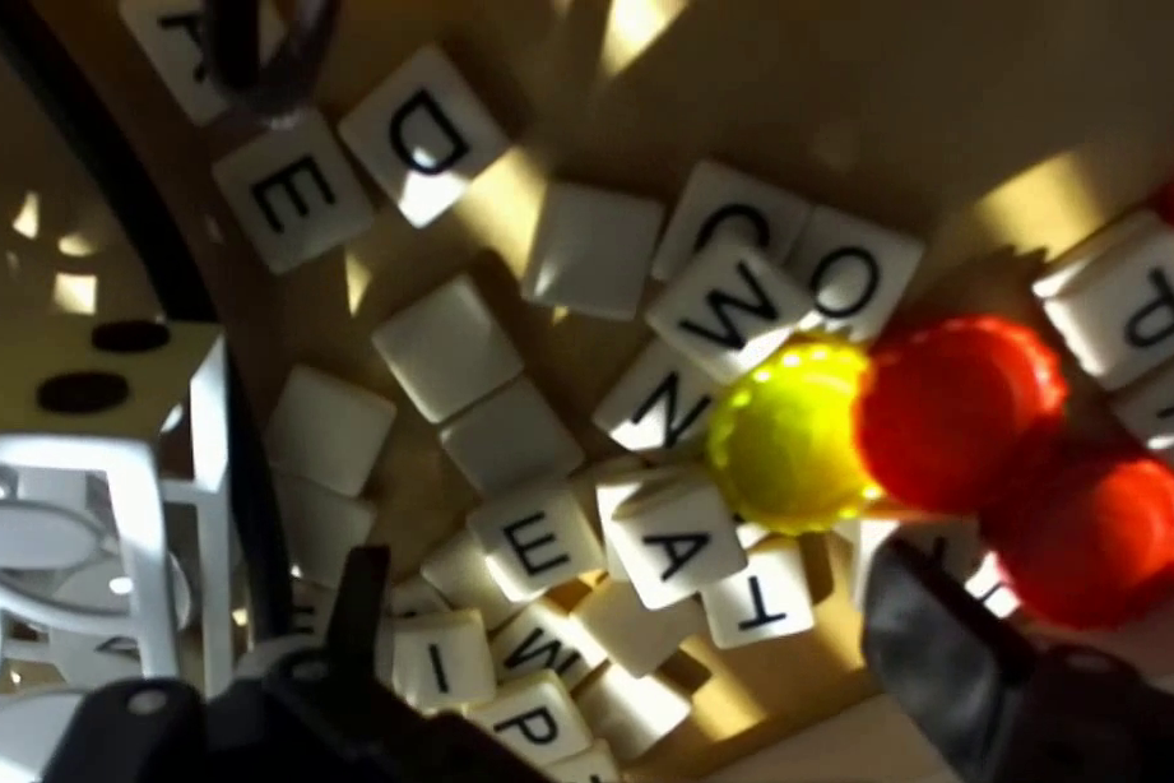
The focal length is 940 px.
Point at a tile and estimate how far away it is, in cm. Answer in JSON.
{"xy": [421, 131], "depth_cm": 13.8}
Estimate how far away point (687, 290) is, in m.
0.142
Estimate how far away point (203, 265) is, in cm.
15.2
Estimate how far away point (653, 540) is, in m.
0.155
